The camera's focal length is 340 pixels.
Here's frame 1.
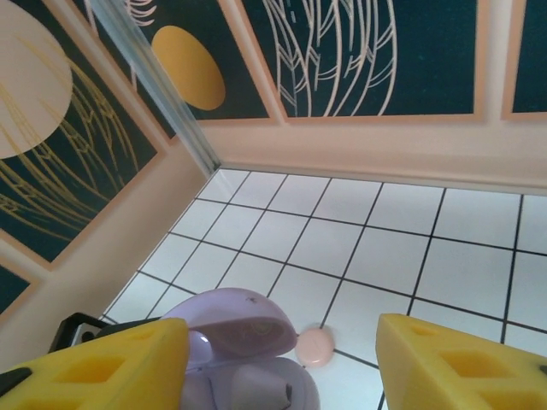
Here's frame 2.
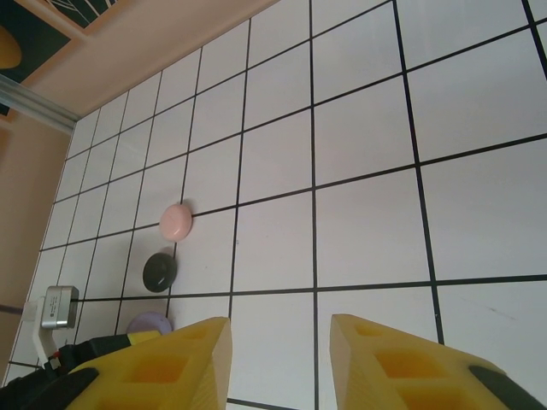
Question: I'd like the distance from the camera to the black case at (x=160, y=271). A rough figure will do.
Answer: 41cm

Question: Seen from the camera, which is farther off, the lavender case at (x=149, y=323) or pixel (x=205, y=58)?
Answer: pixel (x=205, y=58)

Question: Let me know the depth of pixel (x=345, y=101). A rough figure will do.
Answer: 35cm

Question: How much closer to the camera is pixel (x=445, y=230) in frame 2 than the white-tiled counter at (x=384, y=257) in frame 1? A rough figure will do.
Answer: 23cm

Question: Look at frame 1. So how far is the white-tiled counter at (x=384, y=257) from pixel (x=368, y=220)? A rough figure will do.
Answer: 8cm

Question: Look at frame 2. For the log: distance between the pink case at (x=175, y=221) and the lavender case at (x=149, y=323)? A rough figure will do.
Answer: 13cm

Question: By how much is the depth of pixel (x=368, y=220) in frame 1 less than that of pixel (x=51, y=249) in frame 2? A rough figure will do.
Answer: 9cm

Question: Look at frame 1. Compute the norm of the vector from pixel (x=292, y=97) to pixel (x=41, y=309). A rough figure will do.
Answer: 59cm

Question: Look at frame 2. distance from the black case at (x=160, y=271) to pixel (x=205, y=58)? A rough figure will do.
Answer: 34cm

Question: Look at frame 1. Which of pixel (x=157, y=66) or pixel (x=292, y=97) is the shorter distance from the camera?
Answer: pixel (x=292, y=97)

